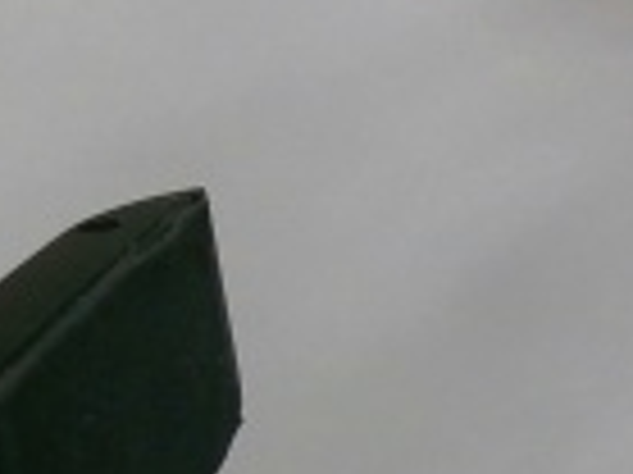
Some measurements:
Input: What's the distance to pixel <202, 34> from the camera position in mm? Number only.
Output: 269
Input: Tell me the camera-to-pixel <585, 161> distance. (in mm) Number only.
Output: 240
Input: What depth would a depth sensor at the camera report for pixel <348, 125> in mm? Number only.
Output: 251
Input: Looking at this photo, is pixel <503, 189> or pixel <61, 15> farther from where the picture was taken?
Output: pixel <61, 15>
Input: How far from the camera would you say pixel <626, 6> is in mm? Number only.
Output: 267
